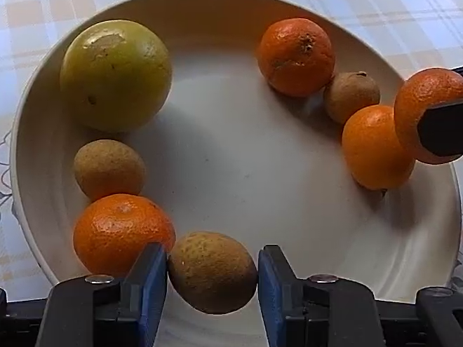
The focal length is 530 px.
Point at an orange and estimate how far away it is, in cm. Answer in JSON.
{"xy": [115, 226], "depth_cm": 17.3}
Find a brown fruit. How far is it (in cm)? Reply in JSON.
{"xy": [212, 273], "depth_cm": 14.4}
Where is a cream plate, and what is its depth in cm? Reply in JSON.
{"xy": [247, 162], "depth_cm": 23.9}
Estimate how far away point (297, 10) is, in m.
0.27
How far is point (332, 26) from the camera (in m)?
0.27
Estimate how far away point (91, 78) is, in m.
0.20
